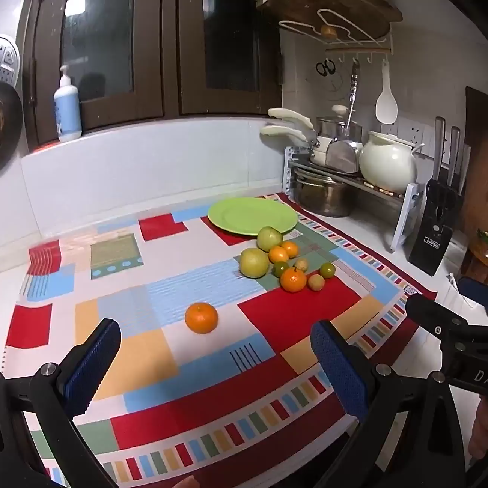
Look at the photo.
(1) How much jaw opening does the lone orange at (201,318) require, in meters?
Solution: 0.043 m wide.
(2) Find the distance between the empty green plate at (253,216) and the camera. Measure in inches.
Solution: It's roughly 22.7 in from the lens.
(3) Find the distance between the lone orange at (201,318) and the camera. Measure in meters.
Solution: Around 0.278 m.
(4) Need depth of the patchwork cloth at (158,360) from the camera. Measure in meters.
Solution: Approximately 0.253 m.
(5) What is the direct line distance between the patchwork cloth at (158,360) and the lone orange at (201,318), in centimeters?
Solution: approx 7.6 cm
